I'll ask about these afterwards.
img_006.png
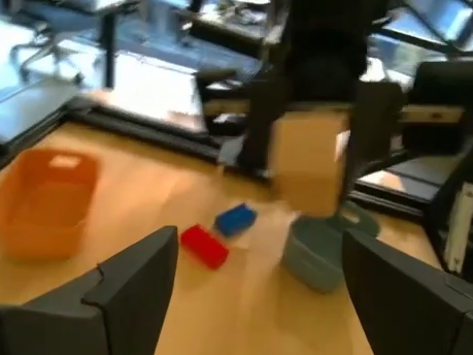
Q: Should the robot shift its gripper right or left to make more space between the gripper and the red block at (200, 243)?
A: Right
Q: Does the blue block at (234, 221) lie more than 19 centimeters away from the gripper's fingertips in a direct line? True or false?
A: True
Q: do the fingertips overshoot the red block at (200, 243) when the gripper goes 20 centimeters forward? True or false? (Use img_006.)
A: False
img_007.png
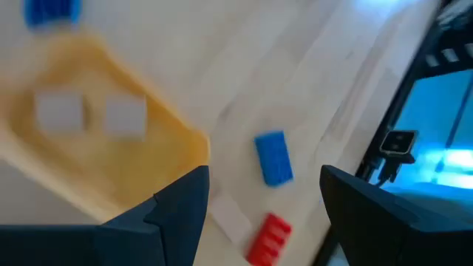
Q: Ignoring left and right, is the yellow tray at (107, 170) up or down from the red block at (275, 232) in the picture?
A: Up
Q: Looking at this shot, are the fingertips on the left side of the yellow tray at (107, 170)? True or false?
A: False
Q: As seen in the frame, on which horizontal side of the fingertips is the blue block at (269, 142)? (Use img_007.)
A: Right
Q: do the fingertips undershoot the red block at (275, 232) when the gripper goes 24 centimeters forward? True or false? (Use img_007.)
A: False
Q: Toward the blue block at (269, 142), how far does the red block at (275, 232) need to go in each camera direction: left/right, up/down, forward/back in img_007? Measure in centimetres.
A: Left: 0.9 centimeters; up: 11.8 centimeters; back: 1.8 centimeters
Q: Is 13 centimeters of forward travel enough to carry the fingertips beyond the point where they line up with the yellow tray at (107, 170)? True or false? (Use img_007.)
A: True
